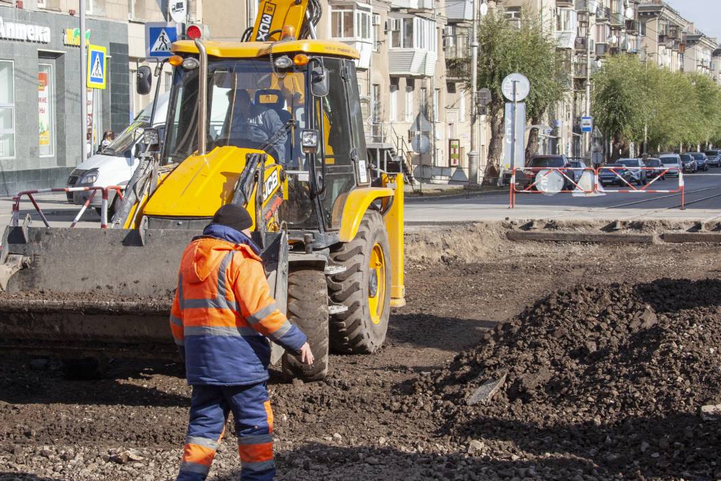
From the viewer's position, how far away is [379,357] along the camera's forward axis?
30.8ft

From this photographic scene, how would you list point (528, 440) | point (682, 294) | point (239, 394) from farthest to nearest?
point (682, 294) > point (528, 440) > point (239, 394)

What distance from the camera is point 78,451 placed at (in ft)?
21.2

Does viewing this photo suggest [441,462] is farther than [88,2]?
No

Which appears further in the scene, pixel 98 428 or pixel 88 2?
pixel 88 2

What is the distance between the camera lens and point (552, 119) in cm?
6788

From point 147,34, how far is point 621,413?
15284mm

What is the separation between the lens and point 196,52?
8.92m

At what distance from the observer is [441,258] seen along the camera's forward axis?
17462 mm

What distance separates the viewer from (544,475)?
5.94 meters

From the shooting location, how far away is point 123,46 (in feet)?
113

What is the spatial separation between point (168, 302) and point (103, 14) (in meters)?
28.2

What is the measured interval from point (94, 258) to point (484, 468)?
3203 mm

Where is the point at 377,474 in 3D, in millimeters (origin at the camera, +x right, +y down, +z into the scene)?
(93, 1309, 6019)

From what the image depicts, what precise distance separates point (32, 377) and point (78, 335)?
1443 mm

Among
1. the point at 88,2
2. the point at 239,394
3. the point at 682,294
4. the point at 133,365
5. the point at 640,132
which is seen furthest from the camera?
the point at 640,132

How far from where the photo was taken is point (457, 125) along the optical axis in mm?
62110

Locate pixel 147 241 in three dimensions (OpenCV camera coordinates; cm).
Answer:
(-148, 0, 746)

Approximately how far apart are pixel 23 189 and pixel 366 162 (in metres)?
22.5

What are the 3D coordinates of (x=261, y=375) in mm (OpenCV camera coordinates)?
(-514, 700, 5568)

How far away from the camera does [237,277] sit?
17.9 feet

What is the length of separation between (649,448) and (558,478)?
0.80 m

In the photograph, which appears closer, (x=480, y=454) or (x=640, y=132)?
(x=480, y=454)
